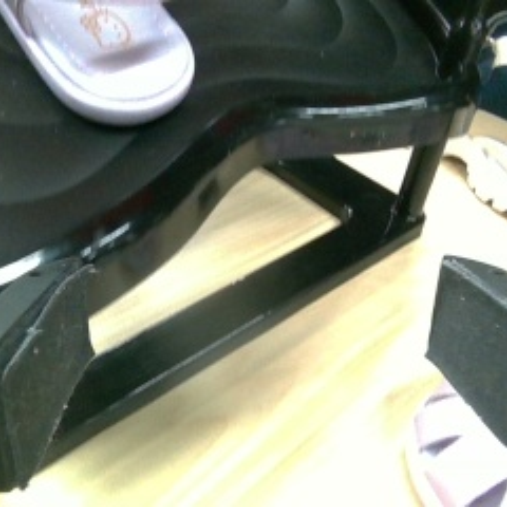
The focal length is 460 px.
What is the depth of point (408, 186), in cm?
26.8
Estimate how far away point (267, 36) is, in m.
0.20
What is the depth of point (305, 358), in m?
0.22
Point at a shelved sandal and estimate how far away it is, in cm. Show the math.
Location: (96, 47)
Edge pixels: (32, 63), (193, 63)
Span in pixels = 193 - 32 = 161 px
True span ~ 5.4 cm
Depth = focal length * true span / span in pixels = 460 * 5.4 / 161 = 15.4 cm
